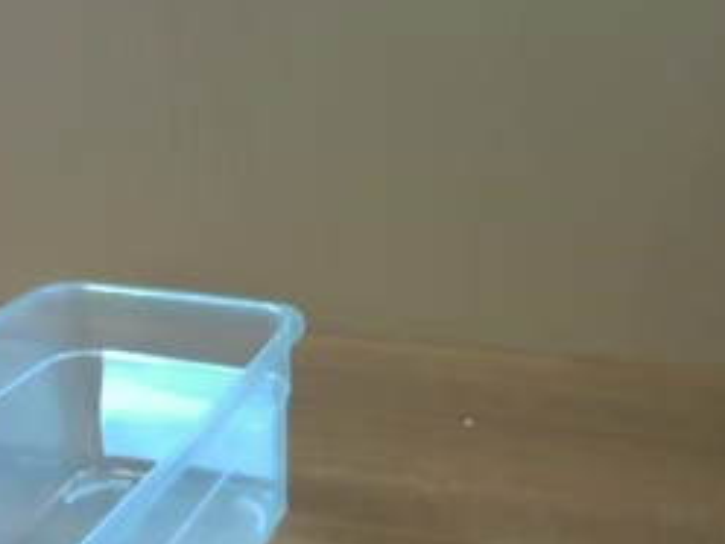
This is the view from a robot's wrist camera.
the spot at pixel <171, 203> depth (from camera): 65.2 cm.
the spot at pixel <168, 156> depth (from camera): 64.0 cm.
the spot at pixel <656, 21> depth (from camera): 54.3 cm.
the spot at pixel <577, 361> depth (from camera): 61.4 cm.
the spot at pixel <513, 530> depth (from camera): 43.5 cm.
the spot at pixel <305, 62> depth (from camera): 59.8 cm.
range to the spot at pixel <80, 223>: 67.2 cm.
